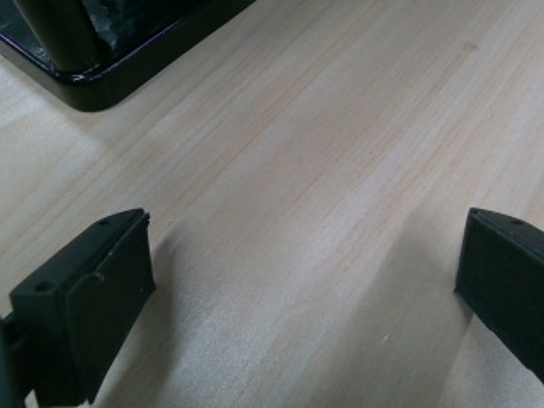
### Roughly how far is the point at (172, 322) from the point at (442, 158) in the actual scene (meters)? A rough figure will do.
approximately 0.10 meters

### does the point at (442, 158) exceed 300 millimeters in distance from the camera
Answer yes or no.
no

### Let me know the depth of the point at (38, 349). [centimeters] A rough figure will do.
approximately 6 centimeters

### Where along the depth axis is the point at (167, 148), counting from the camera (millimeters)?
approximately 121 millimeters

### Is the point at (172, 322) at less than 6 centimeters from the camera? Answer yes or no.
no

